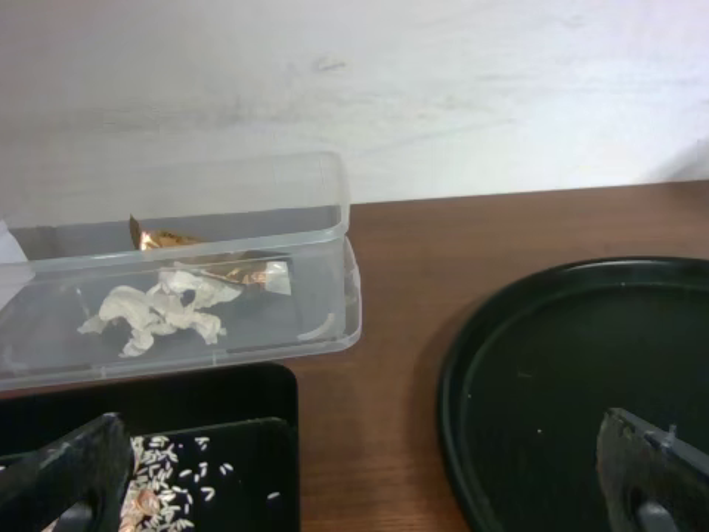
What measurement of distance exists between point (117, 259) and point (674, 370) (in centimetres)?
39.7

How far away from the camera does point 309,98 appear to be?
58.0 cm

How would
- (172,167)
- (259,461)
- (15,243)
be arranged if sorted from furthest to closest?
(172,167)
(15,243)
(259,461)

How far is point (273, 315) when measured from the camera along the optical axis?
1.239 feet

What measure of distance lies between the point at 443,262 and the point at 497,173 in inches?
7.39

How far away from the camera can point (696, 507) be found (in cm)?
6.6

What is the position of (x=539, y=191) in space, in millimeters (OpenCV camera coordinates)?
(243, -98, 620)

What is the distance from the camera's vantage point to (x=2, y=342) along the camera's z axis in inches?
14.49

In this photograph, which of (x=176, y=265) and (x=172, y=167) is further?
(x=172, y=167)

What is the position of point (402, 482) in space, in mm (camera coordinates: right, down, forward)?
(28, 126, 278)

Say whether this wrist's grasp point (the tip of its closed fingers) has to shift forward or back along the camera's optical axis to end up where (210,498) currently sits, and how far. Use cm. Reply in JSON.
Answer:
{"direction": "forward", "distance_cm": 18.1}

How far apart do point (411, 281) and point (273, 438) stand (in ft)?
0.681

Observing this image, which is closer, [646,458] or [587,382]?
[646,458]

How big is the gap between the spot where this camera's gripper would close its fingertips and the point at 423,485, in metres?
0.206

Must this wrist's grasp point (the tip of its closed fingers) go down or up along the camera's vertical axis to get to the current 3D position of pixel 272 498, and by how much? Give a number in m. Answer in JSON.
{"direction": "down", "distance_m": 0.098}

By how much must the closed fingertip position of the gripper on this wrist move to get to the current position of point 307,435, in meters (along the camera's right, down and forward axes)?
(-0.032, 0.076, 0.219)

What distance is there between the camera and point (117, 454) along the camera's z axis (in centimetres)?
9.1

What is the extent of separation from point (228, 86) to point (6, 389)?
392 millimetres

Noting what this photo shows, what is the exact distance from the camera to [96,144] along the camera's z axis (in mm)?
632

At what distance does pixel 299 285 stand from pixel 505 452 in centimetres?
17.8

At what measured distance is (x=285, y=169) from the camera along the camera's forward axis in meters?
0.604

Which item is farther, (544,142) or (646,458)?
(544,142)

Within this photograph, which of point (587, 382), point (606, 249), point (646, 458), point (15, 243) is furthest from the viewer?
point (606, 249)

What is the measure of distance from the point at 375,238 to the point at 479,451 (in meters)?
0.297

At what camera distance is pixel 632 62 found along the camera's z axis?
0.529 m

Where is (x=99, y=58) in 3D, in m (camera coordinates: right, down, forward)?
(-0.303, -0.247, 0.578)

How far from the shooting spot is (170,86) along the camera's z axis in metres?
0.587
